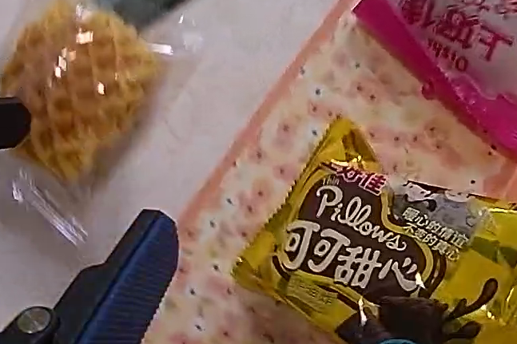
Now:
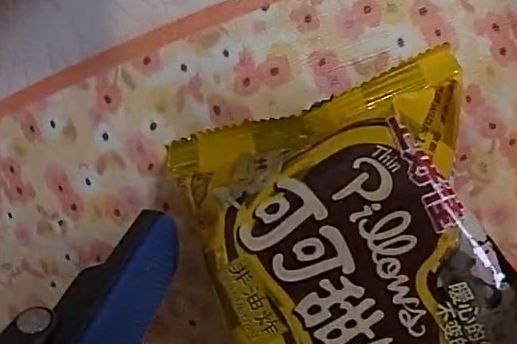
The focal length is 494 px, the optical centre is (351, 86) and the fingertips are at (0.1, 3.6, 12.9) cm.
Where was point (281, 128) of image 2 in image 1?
[279, 214]
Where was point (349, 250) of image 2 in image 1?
[341, 234]
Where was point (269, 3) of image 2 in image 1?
[235, 159]
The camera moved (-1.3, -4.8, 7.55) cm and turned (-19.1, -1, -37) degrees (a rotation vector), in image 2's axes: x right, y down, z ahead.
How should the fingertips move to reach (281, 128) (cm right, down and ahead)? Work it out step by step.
Same point in image 1: (279, 214)
Lens distortion: small
Without the rotation = (279, 214) rotated by (19.1, 1, 37) degrees = (278, -8)
Shift in y = -8 - 128 = -136 px
Pixels from centre = -8 - 86 = -94 px
Depth = (focal length · move down - pixels from centre · move ahead) / shift = (494 · (-4.8) - (-94) · 7.55) / (-136) = (-2371.2 - (-709.7)) / (-136) = -1661.5 / (-136) = 12.2 cm
Right of the camera = (x - centre x) · depth / focal length = (281 - 351) · 12.2 / 494 = -1.7 cm
Down from the camera = (y - centre y) · depth / focal length = (128 - 86) · 12.2 / 494 = 1.0 cm
From the fingertips = (right, down, depth) - fingertips = (-1.7, 1.0, 12.2) - (0.1, 3.6, 12.9) = (-1.8, -2.6, -0.7) cm
If I closed now, would that point be between the fingertips? no
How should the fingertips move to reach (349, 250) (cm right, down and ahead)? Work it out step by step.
Same point in image 1: (341, 234)
Lens distortion: small
Without the rotation = (341, 234) rotated by (19.1, 1, 37) degrees = (316, 44)
Shift in y = 44 - 250 = -206 px
Pixels from centre = 44 - 86 = -42 px
Depth = (focal length · move down - pixels from centre · move ahead) / shift = (494 · (-4.8) - (-42) · 7.55) / (-206) = (-2371.2 - (-317.1)) / (-206) = -2054.1 / (-206) = 10.0 cm
Right of the camera = (x - centre x) · depth / focal length = (349 - 351) · 10.0 / 494 = 0.0 cm
Down from the camera = (y - centre y) · depth / focal length = (250 - 86) · 10.0 / 494 = 3.3 cm
From the fingertips = (right, down, depth) - fingertips = (0.0, 3.3, 10.0) - (0.1, 3.6, 12.9) = (-0.1, -0.3, -2.9) cm
If I closed now, would that point be between the fingertips? maybe
